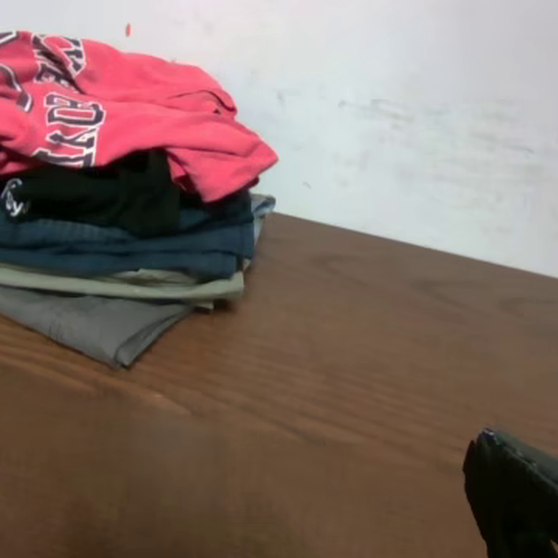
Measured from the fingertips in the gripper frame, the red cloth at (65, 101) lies 12 cm left, 3 cm up and 31 cm forward.
